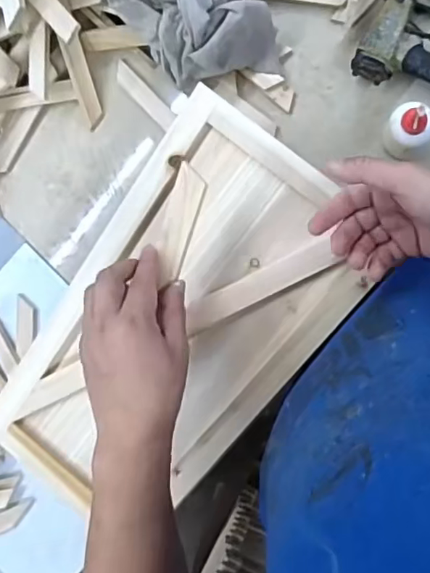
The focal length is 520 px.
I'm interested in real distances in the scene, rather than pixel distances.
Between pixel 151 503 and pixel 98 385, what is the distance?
0.317ft

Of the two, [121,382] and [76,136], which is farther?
[76,136]

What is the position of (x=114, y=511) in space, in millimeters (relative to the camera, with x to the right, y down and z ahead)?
(-67, 159, 407)

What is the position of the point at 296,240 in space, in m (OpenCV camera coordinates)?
(0.084, -0.048, 0.507)

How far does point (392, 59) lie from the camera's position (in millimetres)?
607

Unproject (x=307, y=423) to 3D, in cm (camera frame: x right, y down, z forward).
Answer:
(7.4, 10.3, 40.6)

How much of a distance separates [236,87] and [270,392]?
42.2 cm

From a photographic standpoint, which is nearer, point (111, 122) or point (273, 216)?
point (273, 216)

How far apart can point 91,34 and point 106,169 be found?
18.4 cm

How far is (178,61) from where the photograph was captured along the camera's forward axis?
0.657 metres

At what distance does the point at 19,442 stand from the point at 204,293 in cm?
26.0

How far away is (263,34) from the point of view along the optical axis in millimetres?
649

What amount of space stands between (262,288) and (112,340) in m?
0.167

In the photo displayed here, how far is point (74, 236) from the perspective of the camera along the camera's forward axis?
0.807 meters

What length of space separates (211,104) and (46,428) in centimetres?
38.2

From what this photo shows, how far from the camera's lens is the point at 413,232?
16.43 inches

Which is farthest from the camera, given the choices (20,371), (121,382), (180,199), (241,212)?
(20,371)

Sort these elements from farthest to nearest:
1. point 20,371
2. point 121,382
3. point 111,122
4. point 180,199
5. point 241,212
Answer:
1. point 111,122
2. point 20,371
3. point 241,212
4. point 180,199
5. point 121,382

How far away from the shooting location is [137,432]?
16.16 inches

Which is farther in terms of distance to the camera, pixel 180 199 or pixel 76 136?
pixel 76 136

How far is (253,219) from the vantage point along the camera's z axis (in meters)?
0.514

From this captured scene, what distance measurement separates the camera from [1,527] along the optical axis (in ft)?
2.908

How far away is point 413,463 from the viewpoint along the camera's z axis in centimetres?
28.7
